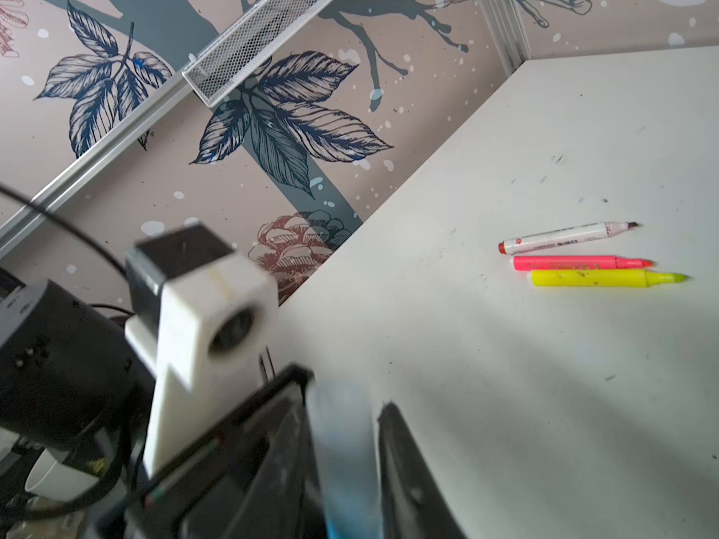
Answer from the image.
Question: Should a planner that only sees the right half of the picture be able to grasp the yellow marker near (544, 277)?
Answer: yes

Question: To approach the yellow marker near (544, 277), should a gripper at the image's centre head right or left in the picture?
Answer: right

Question: Gripper yanks the pink marker near (582, 262) sideways, camera view: which way does it go, right or left?
Answer: left

